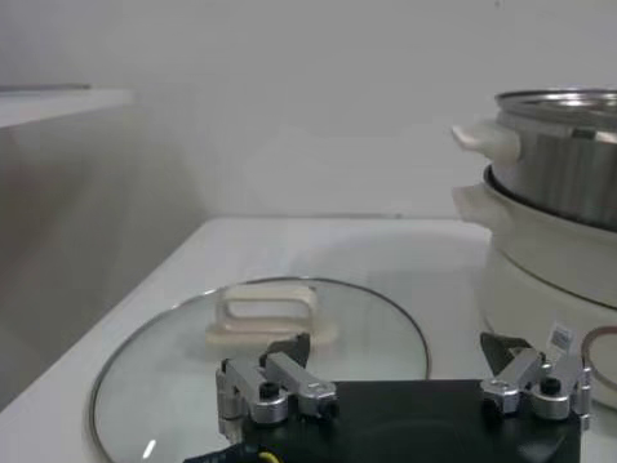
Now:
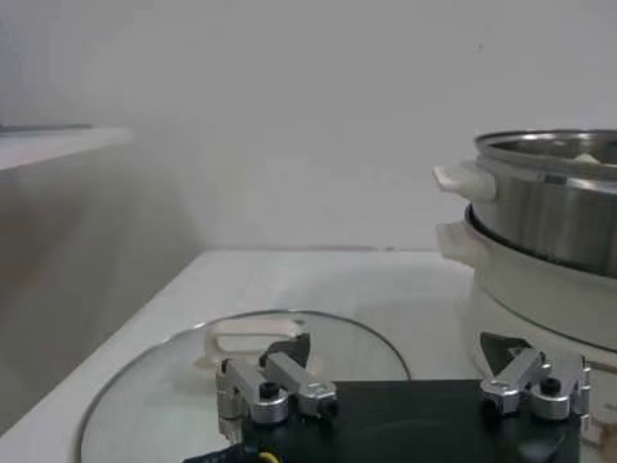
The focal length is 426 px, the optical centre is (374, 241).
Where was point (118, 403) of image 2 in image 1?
[128, 368]
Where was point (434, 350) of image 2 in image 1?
[448, 316]
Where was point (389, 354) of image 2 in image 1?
[403, 321]
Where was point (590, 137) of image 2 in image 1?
[616, 97]
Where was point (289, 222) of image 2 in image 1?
[296, 189]
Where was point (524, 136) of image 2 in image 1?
[546, 95]
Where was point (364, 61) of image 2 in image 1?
[374, 17]
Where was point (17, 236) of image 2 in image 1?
[19, 204]
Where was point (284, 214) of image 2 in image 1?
[291, 181]
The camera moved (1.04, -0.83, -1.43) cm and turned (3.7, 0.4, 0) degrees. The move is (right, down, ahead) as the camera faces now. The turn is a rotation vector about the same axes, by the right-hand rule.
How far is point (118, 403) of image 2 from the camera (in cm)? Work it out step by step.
In image 1: (128, 368)
Lens distortion: small
Corrected for the turn = (128, 368) rotated by (-3.7, -0.4, 0) degrees = (119, 399)
Parallax in y = 399 - 403 = -4 px, too small to triangulate
Estimated depth ≈ 38.0 cm
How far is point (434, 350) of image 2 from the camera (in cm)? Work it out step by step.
In image 1: (448, 316)
Lens distortion: small
Corrected for the turn = (448, 316) rotated by (-3.7, -0.4, 0) degrees = (446, 345)
Parallax in x = 446 - 434 = 12 px
Pixels from centre = 446 - 374 = 72 px
Depth = (focal length × move right - pixels from centre × move ahead) / parallax = (426 × 1.04 - 72 × (-1.43)) / 12 = (443.04 - (-102.96)) / 12 = 546 / 12 = 45.5 cm
